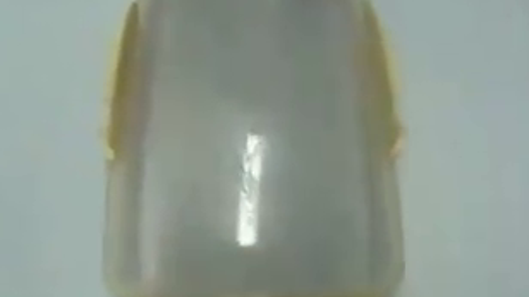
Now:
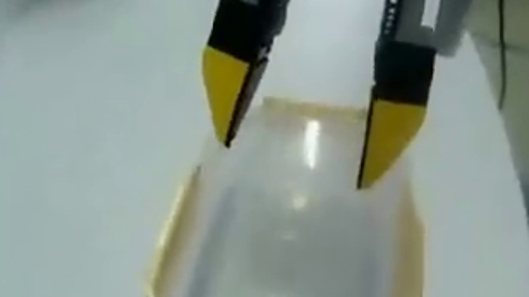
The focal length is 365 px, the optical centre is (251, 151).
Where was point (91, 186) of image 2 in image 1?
out of view
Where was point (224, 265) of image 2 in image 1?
out of view
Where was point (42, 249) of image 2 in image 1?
out of view
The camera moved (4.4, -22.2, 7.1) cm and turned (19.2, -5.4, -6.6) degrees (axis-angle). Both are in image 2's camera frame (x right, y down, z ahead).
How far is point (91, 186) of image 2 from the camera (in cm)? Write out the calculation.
Match in image 1: out of view, so can't triangulate
Depth by eye: about 26.1 cm
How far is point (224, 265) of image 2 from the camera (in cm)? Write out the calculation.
Match in image 1: out of view, so can't triangulate
Depth by eye: about 22.2 cm
